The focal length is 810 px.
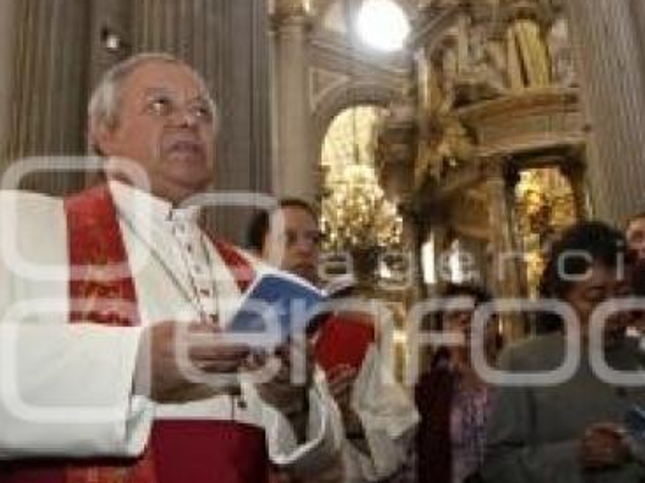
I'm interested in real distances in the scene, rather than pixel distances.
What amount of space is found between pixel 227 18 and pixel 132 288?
103 inches

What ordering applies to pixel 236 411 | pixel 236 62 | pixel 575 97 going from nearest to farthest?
1. pixel 236 411
2. pixel 236 62
3. pixel 575 97

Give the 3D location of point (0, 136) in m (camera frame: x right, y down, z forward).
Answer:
(-3.29, -1.07, 8.53)

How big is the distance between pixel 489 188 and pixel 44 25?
895cm

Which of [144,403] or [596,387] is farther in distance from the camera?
[596,387]

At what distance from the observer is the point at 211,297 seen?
5.89 feet

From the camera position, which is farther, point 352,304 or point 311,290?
point 352,304

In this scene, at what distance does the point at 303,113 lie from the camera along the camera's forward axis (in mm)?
13491

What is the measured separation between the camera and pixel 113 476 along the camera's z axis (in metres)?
1.44

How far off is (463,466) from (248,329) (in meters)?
2.28

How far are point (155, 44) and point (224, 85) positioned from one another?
373 mm

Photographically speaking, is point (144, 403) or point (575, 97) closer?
point (144, 403)

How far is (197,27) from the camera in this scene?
387cm

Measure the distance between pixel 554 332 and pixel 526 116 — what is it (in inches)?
390

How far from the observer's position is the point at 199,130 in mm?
1824

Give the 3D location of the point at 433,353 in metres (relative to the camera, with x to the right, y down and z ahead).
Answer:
(0.53, 0.54, 3.81)

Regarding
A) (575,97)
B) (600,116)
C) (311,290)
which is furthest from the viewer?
(575,97)

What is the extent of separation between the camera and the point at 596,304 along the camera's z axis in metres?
2.51

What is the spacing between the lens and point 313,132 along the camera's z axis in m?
16.0

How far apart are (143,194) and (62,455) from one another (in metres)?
0.68

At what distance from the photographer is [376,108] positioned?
18.2 metres

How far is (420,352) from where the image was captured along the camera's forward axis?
3.97m

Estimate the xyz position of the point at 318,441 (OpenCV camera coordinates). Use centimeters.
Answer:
(-1, 41, 163)
